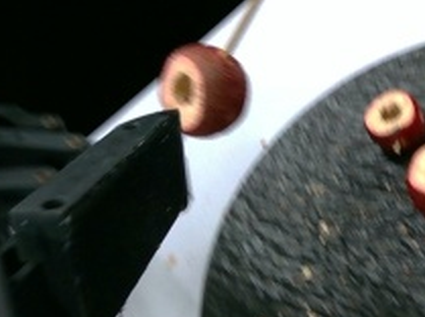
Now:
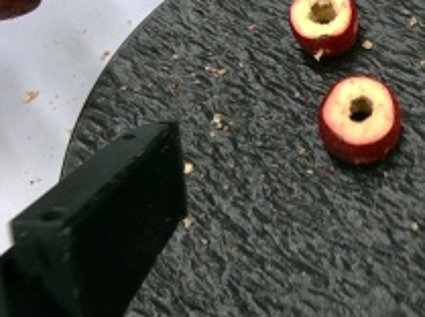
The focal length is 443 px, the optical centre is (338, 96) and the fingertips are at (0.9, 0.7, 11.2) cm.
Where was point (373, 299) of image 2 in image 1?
out of view
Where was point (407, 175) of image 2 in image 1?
out of view
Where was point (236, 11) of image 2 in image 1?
[323, 141]
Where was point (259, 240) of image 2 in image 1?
out of view
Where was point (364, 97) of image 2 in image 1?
out of view
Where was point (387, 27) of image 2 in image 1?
out of view
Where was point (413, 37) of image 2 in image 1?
out of view
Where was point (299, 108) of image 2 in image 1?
[392, 197]
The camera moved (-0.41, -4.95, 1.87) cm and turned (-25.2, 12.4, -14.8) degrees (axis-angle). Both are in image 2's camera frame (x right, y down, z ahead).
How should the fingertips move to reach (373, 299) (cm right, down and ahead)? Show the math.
Same point in image 1: out of view, so can't triangulate
Depth by eye ≈ 14.2 cm
Right of the camera = (x - centre x) × depth / focal length = (373 - 338) × 14.2 / 443 = 1.1 cm
Down from the camera = (y - centre y) × depth / focal length = (299 - 96) × 14.2 / 443 = 6.5 cm
Offset = (right, down, depth) - fingertips = (1.1, 6.5, 14.2) - (0.9, 0.7, 11.2) = (0.2, 5.8, 3.0) cm
Between the fingers? no
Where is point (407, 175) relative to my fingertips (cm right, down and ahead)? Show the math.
Same point in image 1: out of view, so can't triangulate
Depth by eye ≈ 16.2 cm
Right of the camera = (x - centre x) × depth / focal length = (407 - 338) × 16.2 / 443 = 2.5 cm
Down from the camera = (y - centre y) × depth / focal length = (175 - 96) × 16.2 / 443 = 2.9 cm
Offset = (right, down, depth) - fingertips = (2.5, 2.9, 16.2) - (0.9, 0.7, 11.2) = (1.6, 2.2, 5.0) cm
Between the fingers? no
